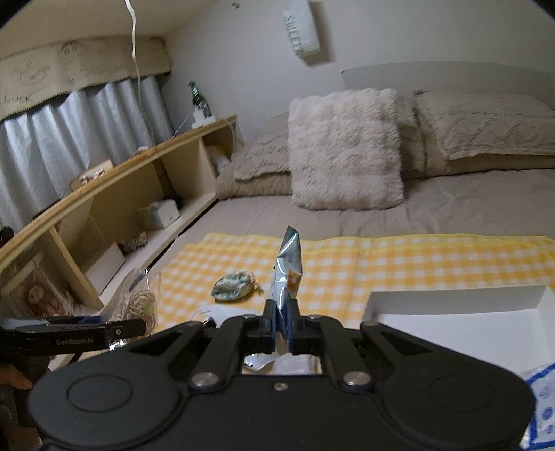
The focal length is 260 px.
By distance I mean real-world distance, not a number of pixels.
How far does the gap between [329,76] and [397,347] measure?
47.19 inches

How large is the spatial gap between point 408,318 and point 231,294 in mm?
337

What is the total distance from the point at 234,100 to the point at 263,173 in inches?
21.81

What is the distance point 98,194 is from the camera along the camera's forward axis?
76.6cm

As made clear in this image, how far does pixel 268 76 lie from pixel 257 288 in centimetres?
100.9

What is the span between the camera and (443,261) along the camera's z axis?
0.425 metres

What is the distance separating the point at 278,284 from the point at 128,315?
165 millimetres

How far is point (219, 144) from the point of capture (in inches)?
50.13

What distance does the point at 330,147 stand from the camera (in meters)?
0.710

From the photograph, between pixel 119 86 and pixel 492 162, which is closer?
pixel 492 162

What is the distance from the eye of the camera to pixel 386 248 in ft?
1.717

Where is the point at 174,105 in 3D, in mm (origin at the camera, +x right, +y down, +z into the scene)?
(-585, -693, 1285)

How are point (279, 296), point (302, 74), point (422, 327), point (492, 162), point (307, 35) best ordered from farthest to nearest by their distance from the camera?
point (302, 74) > point (307, 35) > point (492, 162) > point (422, 327) > point (279, 296)

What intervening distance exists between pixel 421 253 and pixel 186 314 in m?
0.506

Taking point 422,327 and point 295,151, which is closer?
point 422,327

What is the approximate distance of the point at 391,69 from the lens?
2.966 feet

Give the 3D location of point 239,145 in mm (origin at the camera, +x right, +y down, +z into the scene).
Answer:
(-200, -417, 1296)

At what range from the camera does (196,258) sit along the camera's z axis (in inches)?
27.01

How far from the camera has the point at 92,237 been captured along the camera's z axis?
0.690 meters

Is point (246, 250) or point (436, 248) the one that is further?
point (246, 250)

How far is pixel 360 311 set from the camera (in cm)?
40.8

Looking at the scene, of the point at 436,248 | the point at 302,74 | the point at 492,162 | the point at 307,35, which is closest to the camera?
the point at 436,248

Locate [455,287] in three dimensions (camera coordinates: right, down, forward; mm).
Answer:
(312, 104, 366)
